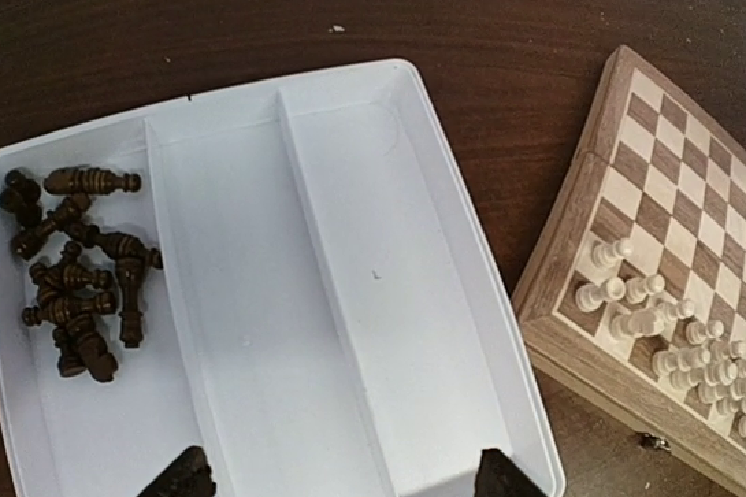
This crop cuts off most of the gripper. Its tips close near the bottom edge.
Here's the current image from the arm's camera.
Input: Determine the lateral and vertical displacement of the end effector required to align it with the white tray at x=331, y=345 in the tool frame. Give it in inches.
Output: left 0.3; down 2.7
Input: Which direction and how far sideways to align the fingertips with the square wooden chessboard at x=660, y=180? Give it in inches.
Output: right 9.2
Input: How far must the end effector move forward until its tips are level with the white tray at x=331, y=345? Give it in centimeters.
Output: 13.6
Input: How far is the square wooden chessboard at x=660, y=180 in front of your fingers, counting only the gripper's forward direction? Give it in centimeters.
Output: 21.5
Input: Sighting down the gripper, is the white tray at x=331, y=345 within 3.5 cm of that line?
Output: No.
